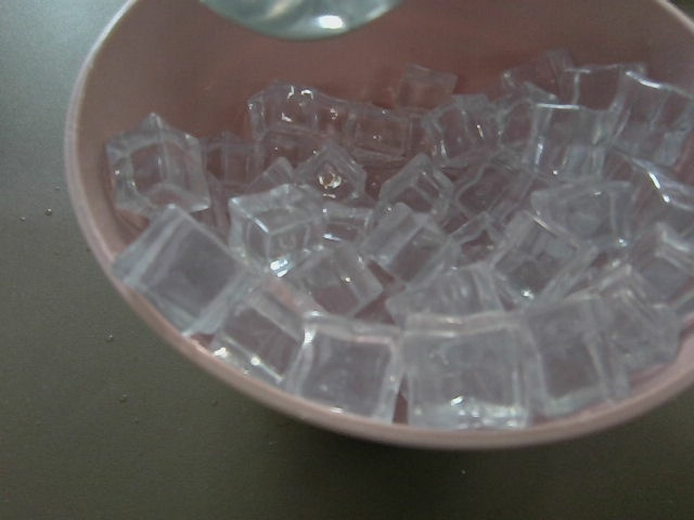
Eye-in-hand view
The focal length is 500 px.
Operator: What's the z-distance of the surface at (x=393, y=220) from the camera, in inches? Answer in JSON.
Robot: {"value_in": 8.0}
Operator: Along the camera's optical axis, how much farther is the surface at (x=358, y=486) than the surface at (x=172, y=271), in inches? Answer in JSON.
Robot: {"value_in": 2.4}
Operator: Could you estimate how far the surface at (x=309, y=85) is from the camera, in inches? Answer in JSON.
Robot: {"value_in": 9.0}
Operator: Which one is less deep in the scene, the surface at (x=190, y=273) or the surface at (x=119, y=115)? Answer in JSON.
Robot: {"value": "surface at (x=190, y=273)"}
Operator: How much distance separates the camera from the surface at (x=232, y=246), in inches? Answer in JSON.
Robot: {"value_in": 6.6}
